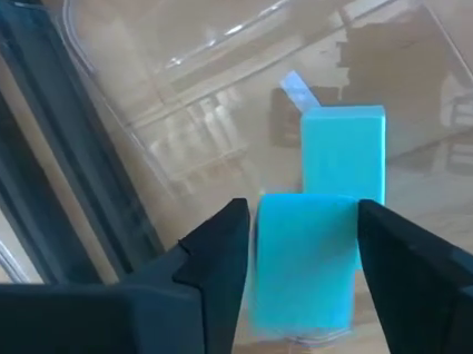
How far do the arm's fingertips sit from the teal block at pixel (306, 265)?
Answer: 0.013 meters, roughly.
